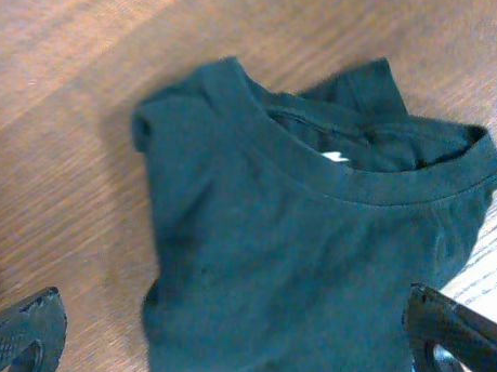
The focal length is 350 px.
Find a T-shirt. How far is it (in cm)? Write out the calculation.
Pixel: (321, 190)
Endpoints: (153, 215), (484, 215)
Span in the image = 484 − 153 = 331 px
Actual span ≈ 17.8 cm
Depth = focal length × actual span ÷ span in the image = 350 × 17.8 ÷ 331 = 18.8 cm
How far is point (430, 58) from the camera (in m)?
0.213
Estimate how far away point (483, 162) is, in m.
0.185
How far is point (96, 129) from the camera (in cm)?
23.4
